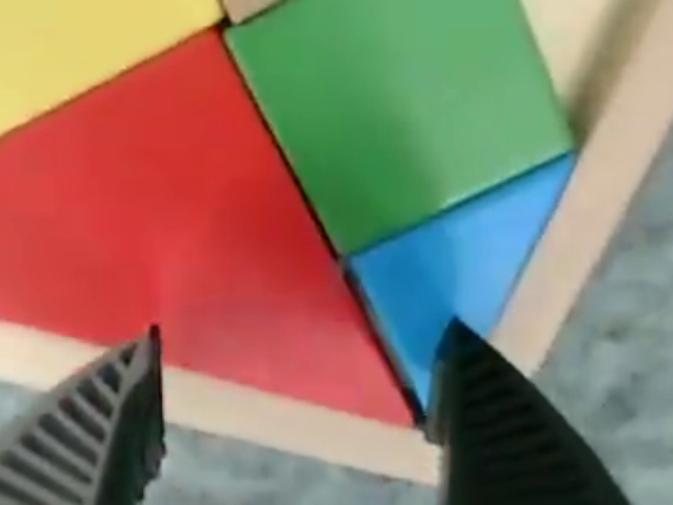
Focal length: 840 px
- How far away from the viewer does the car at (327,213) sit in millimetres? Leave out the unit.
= Not in frame
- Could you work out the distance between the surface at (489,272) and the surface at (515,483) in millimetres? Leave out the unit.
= 36
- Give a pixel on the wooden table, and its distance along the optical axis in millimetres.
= No wooden table in view
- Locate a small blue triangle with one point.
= (463,272)
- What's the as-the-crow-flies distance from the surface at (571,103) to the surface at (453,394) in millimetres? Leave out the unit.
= 45
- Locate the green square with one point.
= (398,77)
